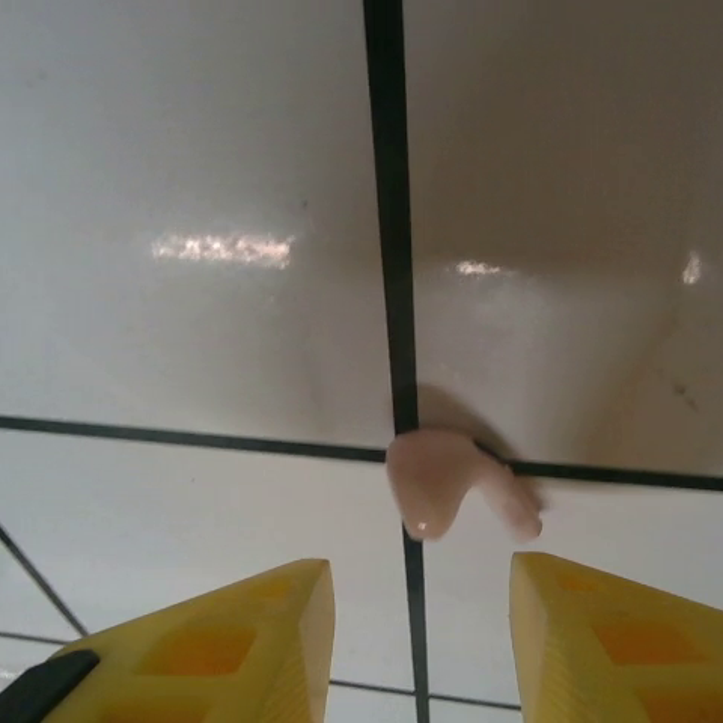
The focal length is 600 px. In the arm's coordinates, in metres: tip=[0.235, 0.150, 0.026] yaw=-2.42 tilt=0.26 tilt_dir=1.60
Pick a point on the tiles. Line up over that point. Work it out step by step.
Tiles: at (151, 151)
Going straight down, the gripper lands at: (434, 497)
Offset right in the picture ≈ -0.034 m
Offset up in the picture ≈ 0.062 m
Picture right, in the arm's axes = (cos(yaw), sin(yaw)) = (cos(-2.42), sin(-2.42)) = (-0.751, -0.661)
Picture up, in the arm's axes = (-sin(yaw), cos(yaw)) = (0.661, -0.751)
Move = offset right × picture right + offset up × picture up = -0.034 × (-0.751, -0.661) + 0.062 × (0.661, -0.751) = (0.067, -0.024) m
Target = tip + move = (0.235, 0.150) + (0.067, -0.024) = (0.302, 0.126) m
Distance to move = √(0.067² + (-0.024)²) = 0.071 m
Lined up before the move (within 0.02 m)? 0.071 ≥ 0.02, so no
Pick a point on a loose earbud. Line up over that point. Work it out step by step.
Loose earbud: at (445, 479)
Going straight down, the gripper lands at: (434, 497)
Offset right in the picture ≈ 0.003 m
Offset up in the picture ≈ 0.016 m
Picture right, in the arm's axes = (cos(yaw), sin(yaw)) = (cos(-2.42), sin(-2.42)) = (-0.751, -0.661)
Picture up, in the arm's axes = (-sin(yaw), cos(yaw)) = (0.661, -0.751)
Move = offset right × picture right + offset up × picture up = 0.003 × (-0.751, -0.661) + 0.016 × (0.661, -0.751) = (0.008, -0.014) m
Target = tip + move = (0.235, 0.150) + (0.008, -0.014) = (0.243, 0.136) m
Distance to move = √(0.008² + (-0.014)²) = 0.016 m
Lined up before the move (within 0.02 m)? 0.016 < 0.02, so yes
